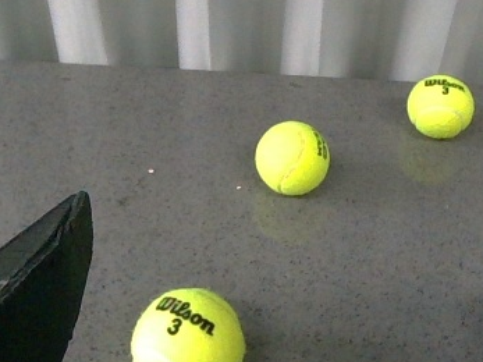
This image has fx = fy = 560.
How much reach is still needed along the approach axis to get level with the ball located at (188, 343) (cm)?
12.3
left or right for the ball located at (188, 343)
left
